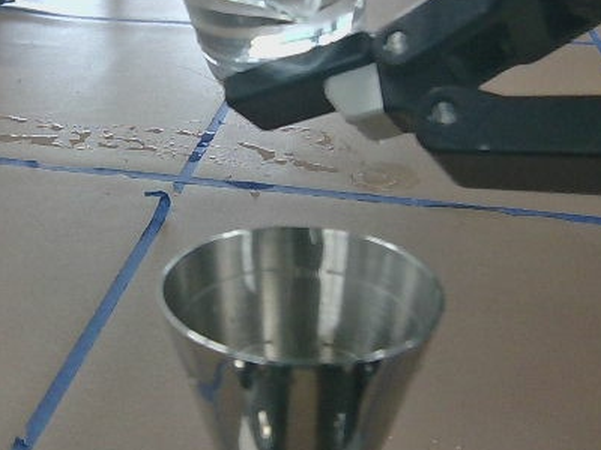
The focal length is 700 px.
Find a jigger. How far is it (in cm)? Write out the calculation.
Pixel: (308, 395)
Edges: (185, 367), (413, 367)
Span in the image = 413 - 185 = 228 px
Physical span ≈ 5.6 cm
Distance from the camera = focal length × physical span / span in the image = 700 × 5.6 / 228 = 17.2 cm
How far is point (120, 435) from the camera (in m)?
0.351
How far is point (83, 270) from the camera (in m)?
0.471
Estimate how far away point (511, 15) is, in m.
0.141
